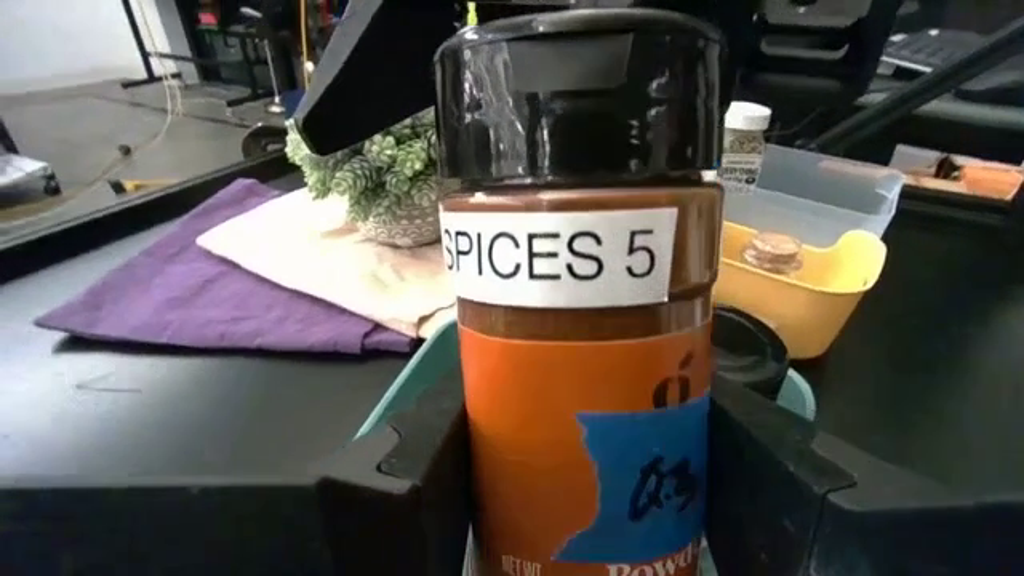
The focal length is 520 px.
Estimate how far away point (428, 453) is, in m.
0.066
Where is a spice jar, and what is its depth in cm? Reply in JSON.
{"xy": [578, 90], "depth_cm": 6.4}
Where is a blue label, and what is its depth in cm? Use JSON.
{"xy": [645, 445], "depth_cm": 7.1}
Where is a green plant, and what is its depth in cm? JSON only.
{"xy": [381, 173], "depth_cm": 35.8}
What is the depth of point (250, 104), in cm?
409.8
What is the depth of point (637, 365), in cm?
6.9
